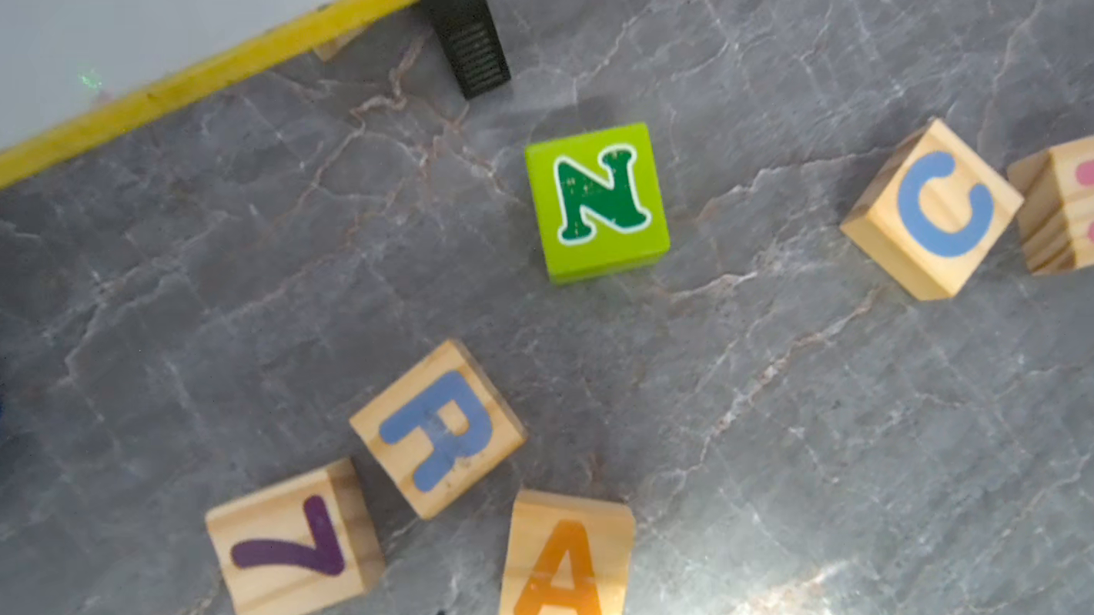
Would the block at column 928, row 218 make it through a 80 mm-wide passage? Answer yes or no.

yes

